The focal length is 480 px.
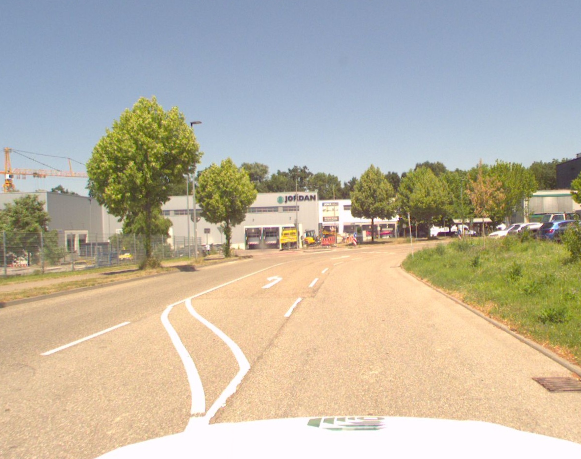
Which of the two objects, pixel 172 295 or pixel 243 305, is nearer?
pixel 243 305

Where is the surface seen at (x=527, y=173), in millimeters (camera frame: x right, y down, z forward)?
(27443, -6371, 52267)

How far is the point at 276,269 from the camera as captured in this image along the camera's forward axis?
23725mm

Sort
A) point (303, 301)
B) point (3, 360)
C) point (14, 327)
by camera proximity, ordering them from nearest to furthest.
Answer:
1. point (3, 360)
2. point (14, 327)
3. point (303, 301)

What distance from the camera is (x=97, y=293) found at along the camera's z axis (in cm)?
1448

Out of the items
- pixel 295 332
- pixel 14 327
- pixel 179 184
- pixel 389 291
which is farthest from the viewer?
pixel 179 184

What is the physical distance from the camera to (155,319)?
31.2ft

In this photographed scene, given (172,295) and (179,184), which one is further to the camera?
(179,184)

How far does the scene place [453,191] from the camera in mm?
70916

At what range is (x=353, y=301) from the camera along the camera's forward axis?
11.3 m

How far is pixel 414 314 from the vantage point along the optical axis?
9.14m

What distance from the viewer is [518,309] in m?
8.56

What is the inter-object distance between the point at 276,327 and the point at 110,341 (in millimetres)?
2586

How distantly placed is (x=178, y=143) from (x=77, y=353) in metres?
15.6

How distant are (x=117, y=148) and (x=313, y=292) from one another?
36.9 ft

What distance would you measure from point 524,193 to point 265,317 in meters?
51.8

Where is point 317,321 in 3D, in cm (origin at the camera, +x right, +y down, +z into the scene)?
(54, 167, 875)

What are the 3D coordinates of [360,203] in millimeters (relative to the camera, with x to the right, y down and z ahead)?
(9391, -3311, 61666)

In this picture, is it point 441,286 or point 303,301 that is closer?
point 303,301

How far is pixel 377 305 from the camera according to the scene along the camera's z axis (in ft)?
34.3

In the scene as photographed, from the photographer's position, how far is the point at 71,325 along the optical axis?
9261mm

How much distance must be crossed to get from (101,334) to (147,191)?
14691 mm

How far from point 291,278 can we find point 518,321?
458 inches
